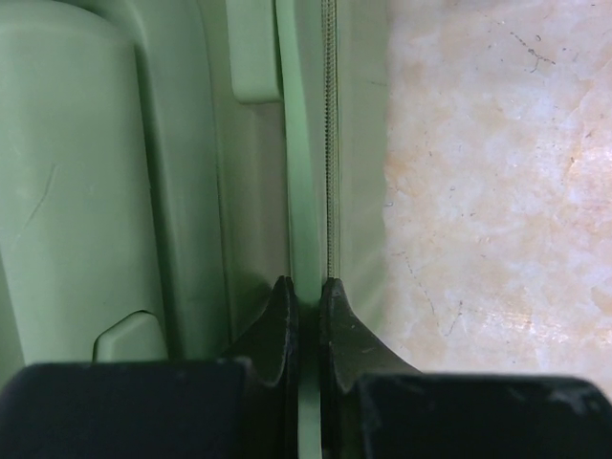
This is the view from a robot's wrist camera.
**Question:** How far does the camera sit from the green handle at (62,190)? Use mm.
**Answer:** about 80mm

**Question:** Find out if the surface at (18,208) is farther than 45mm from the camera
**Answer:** yes

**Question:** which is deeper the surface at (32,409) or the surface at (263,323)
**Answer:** the surface at (263,323)

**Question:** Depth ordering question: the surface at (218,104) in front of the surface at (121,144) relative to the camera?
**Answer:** no

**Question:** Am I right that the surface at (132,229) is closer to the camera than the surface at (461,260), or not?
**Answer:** yes

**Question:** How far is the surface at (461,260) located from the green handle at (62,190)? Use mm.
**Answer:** about 270mm

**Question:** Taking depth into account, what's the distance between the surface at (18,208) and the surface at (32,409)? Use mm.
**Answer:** about 61mm

